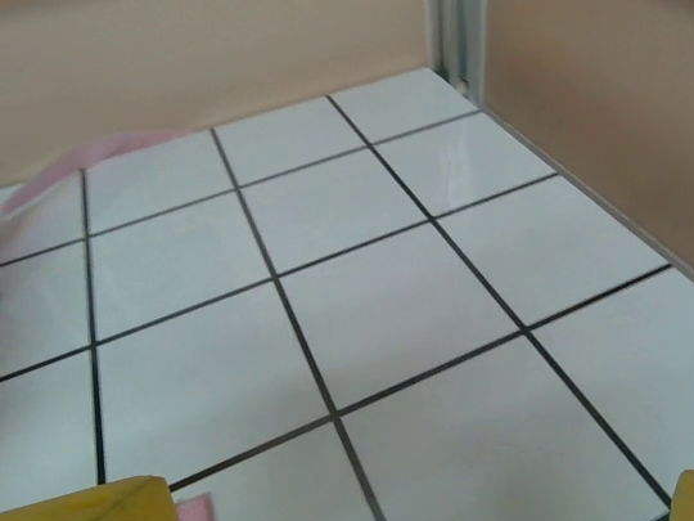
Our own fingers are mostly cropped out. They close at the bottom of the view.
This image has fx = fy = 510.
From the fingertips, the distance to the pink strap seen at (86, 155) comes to 17 inches.
